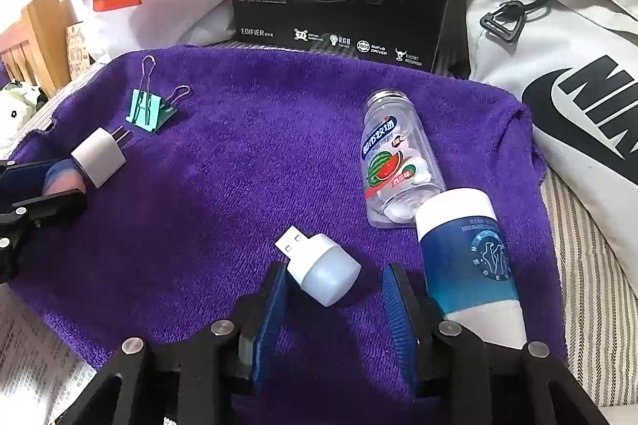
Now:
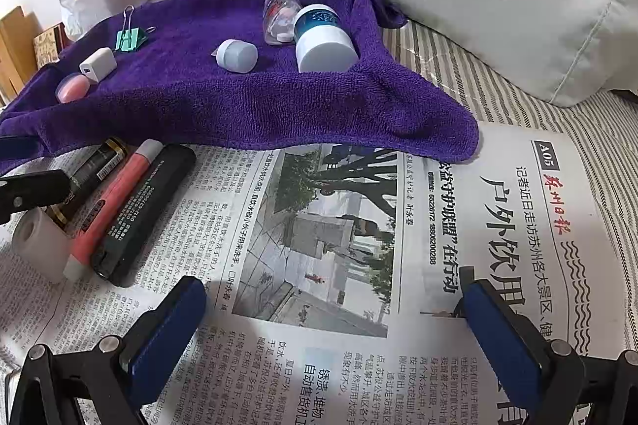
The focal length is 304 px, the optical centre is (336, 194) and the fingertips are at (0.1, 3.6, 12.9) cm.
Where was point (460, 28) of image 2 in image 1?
[625, 234]
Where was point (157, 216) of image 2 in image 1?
out of view
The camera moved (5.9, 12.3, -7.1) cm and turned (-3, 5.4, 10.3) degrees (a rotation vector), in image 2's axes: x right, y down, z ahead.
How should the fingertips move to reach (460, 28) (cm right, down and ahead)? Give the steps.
Same point in image 1: (625, 234)
Lens distortion: too large to triangulate
Estimated depth ≈ 21.3 cm
Right of the camera ≈ 10.5 cm
Down from the camera ≈ -14.0 cm
From the fingertips = (right, down, depth) - fingertips = (10.5, -14.0, 21.3) - (0.1, 3.6, 12.9) = (10.4, -17.6, 8.4) cm
Between the fingers? no
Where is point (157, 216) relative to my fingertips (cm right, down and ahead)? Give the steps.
Same point in image 1: out of view, so can't triangulate
Estimated depth ≈ 12.6 cm
Right of the camera ≈ -8.5 cm
Down from the camera ≈ 1.1 cm
From the fingertips = (right, down, depth) - fingertips = (-8.5, 1.1, 12.6) - (0.1, 3.6, 12.9) = (-8.6, -2.5, -0.3) cm
Between the fingers? no
